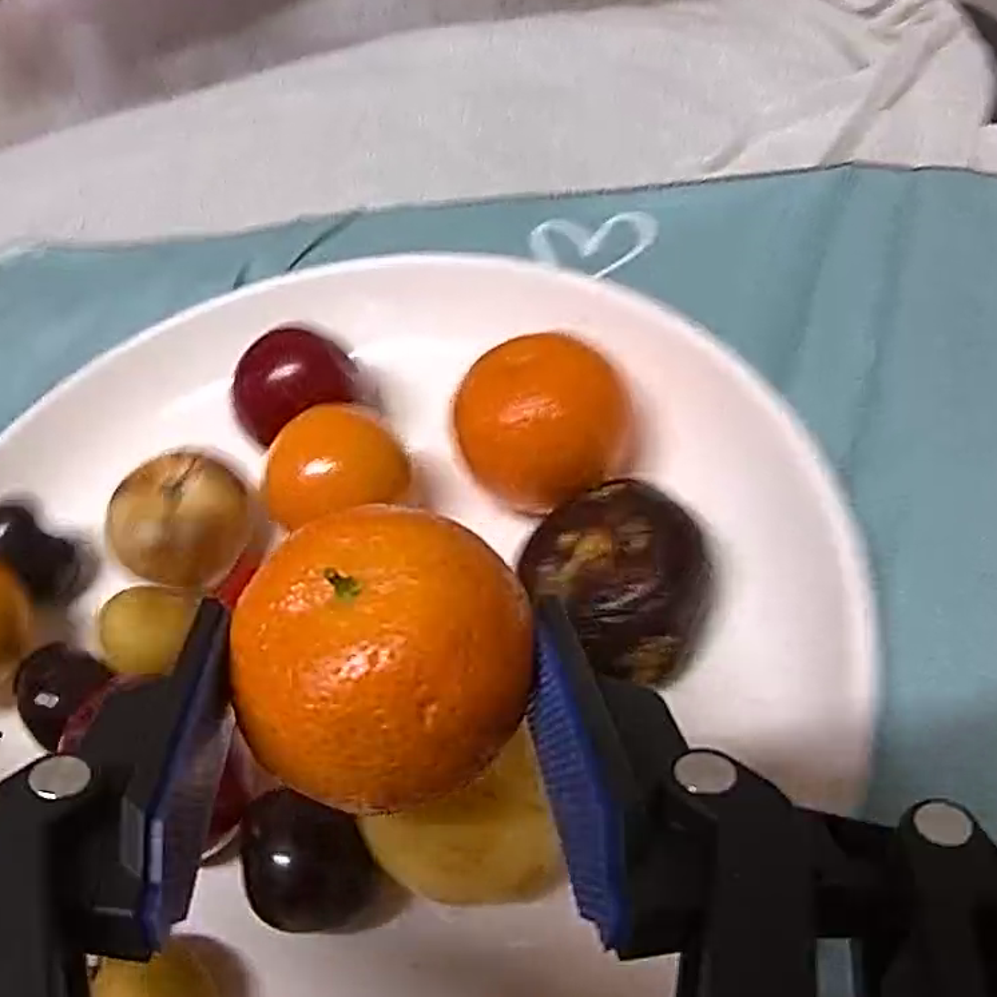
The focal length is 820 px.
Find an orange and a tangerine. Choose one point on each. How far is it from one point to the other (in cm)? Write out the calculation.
Orange: at (385, 627), depth ≈ 9.9 cm
Tangerine: at (333, 459), depth ≈ 19.7 cm
Difference in the image plane ≈ 2.0 cm
Depth difference = 19.7 − 9.9 = 9.8 cm
Straight-line distance = √(difference in the image plane² + depth difference²) = √(2.0² + 9.8²) = 10.0 cm
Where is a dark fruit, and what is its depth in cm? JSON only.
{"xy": [615, 555], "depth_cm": 16.3}
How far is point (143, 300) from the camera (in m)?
0.341
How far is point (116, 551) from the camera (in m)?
0.207
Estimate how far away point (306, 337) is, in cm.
22.8
